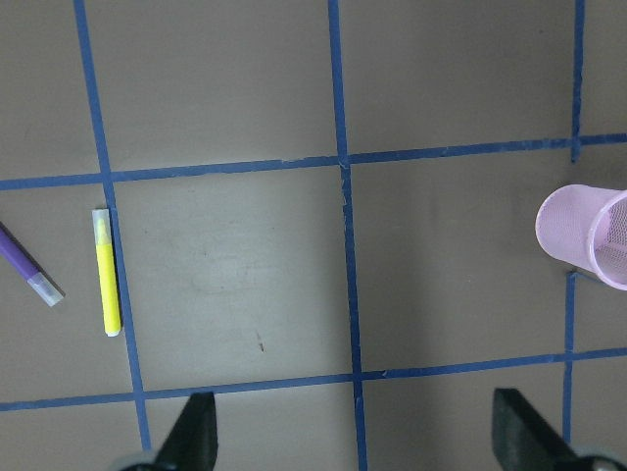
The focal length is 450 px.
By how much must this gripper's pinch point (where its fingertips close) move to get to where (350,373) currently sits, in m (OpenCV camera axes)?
(0.026, 0.094, 0.346)

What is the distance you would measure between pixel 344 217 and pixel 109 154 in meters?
0.24

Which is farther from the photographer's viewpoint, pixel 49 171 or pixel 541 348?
pixel 541 348

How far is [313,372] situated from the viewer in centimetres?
50.4

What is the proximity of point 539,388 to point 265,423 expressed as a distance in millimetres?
315

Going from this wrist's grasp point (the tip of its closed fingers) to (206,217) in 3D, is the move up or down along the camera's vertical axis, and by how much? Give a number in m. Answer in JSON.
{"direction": "up", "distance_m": 0.078}

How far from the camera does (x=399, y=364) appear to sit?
1.663 ft

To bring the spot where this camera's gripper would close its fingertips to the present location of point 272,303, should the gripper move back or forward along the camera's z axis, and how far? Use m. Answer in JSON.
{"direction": "forward", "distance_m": 0.328}

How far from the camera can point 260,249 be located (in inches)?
18.77

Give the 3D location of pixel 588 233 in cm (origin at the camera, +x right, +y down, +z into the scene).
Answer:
(23.5, -0.4, 39.1)

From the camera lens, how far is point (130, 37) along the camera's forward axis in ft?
1.43

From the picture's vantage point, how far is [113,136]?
450mm

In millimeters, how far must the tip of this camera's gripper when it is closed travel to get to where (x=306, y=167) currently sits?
331

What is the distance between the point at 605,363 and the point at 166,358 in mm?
495

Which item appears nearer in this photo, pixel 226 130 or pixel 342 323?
pixel 226 130

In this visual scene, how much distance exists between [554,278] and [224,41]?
0.42 m

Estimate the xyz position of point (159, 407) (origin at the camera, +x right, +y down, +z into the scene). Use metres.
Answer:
(-0.174, 0.189, 0.504)

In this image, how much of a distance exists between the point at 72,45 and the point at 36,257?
0.21 metres

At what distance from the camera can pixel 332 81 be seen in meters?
0.45

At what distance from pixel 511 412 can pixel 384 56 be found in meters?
0.39

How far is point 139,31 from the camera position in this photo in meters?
0.43

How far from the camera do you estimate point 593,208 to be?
40.0 cm

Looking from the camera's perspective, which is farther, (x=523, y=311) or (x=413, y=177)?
(x=523, y=311)

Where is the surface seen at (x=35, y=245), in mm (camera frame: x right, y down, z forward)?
(-288, 9, 466)

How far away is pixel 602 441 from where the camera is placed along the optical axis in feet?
1.76
